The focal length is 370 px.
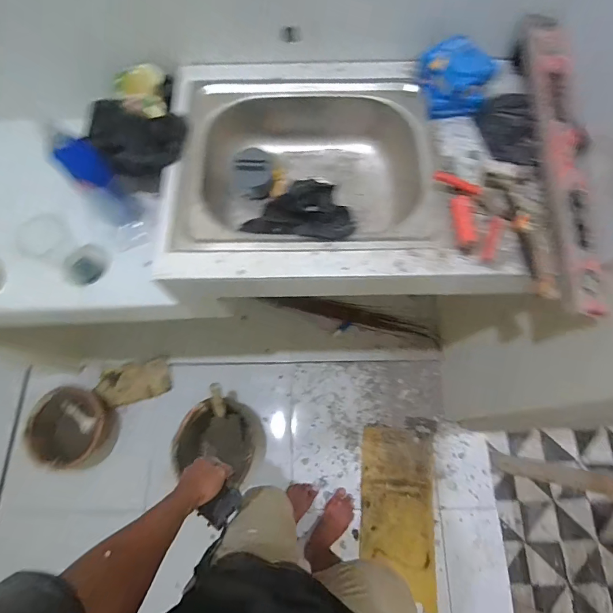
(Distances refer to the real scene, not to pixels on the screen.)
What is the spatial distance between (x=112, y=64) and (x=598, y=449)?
6.615 ft

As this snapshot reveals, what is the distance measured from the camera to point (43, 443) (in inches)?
48.55

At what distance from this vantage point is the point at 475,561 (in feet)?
4.01

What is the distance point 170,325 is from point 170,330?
0.057ft

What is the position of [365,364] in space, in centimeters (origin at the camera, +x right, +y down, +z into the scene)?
(22.8, 22.3, 143.6)

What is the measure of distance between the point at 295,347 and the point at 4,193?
1011 millimetres

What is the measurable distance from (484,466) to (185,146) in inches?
54.02

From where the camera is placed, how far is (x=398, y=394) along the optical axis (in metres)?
1.38

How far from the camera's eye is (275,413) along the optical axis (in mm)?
1381

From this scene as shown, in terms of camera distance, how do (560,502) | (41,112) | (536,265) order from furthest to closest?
(560,502) > (41,112) > (536,265)

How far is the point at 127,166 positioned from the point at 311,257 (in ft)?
1.29

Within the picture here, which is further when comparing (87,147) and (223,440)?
(223,440)

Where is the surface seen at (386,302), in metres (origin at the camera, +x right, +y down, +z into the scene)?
(0.307, -0.017, 1.423)

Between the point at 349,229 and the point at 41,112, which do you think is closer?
the point at 349,229

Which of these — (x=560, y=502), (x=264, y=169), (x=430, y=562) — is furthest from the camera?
(x=560, y=502)

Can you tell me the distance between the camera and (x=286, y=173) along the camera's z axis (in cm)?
83.8

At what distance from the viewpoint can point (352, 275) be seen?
0.62m

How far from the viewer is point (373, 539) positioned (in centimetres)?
122.9

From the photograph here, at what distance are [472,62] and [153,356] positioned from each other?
1.29 metres

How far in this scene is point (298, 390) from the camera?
4.611 ft

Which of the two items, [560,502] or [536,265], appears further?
[560,502]

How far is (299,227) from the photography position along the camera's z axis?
710 millimetres

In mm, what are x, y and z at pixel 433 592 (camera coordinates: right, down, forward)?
(403, 907, 1180)
